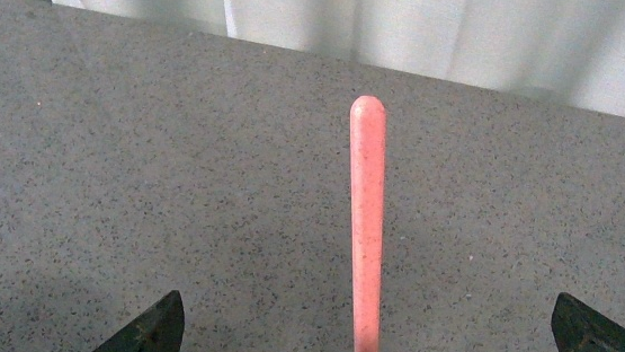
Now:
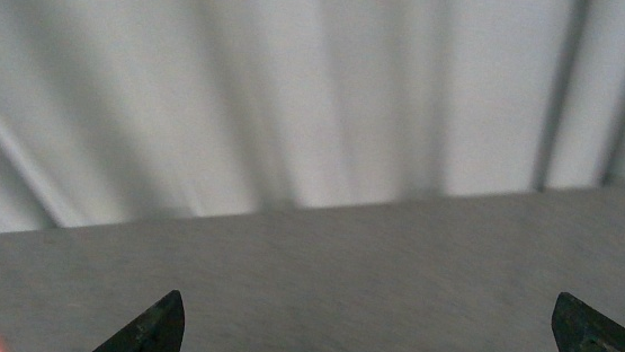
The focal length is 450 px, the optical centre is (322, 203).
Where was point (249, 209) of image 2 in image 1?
[299, 45]
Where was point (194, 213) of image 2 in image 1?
[223, 30]
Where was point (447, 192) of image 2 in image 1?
[577, 100]
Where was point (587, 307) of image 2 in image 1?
on the gripper
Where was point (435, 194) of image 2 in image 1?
[556, 97]
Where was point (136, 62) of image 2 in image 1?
out of view
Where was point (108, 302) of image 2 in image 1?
[84, 113]
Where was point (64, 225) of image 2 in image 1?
[53, 0]
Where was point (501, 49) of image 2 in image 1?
out of view
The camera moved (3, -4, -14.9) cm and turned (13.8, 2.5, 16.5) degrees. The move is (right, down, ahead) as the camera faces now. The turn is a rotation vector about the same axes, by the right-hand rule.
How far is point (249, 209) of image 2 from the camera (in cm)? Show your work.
In image 1: (299, 45)
Lens distortion: small
With the camera's turn undone = (299, 45) rotated by (-13.8, -2.5, -16.5) degrees = (254, 172)
Parallax in y = 172 - 209 = -37 px
Pixels from centre = 172 - 203 = -31 px
Depth = (focal length · move down - pixels from centre · move ahead) / parallax = (450 · (-4) - (-31) · (-14.9)) / (-37) = (-1800 - 461.9) / (-37) = -2261.9 / (-37) = 61.1 cm
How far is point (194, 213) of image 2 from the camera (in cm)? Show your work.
In image 1: (223, 30)
Lens distortion: small
With the camera's turn undone = (223, 30) rotated by (-13.8, -2.5, -16.5) degrees = (180, 179)
Parallax in y = 179 - 213 = -34 px
Pixels from centre = 179 - 203 = -24 px
Depth = (focal length · move down - pixels from centre · move ahead) / parallax = (450 · (-4) - (-24) · (-14.9)) / (-34) = (-1800 - 357.6) / (-34) = -2157.6 / (-34) = 63.5 cm
